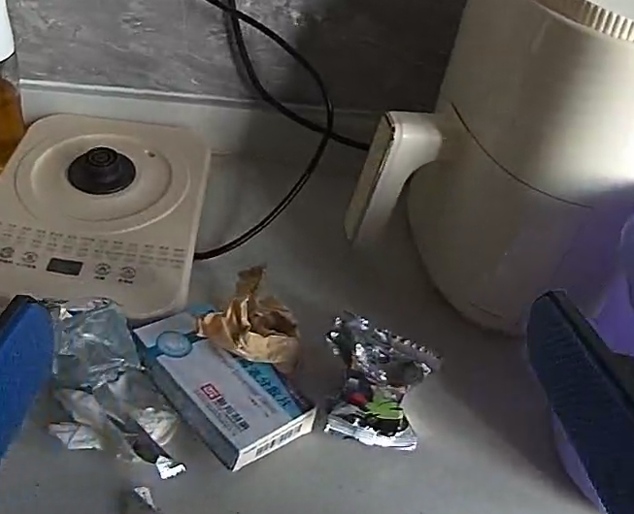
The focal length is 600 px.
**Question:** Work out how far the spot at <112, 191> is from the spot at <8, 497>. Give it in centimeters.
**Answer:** 25.1 centimetres.

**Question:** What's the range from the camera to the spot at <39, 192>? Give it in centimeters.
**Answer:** 43.2 centimetres.

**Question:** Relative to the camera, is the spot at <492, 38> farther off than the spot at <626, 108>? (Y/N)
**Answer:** Y.

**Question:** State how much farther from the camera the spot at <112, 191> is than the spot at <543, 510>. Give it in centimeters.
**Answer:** 10.6 centimetres.

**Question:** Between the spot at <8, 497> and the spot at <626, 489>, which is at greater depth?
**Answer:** The spot at <8, 497>.

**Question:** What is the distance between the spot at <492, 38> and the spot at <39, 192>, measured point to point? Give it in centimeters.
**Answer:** 35.5 centimetres.

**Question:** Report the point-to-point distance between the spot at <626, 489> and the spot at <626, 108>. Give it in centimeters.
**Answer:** 29.1 centimetres.

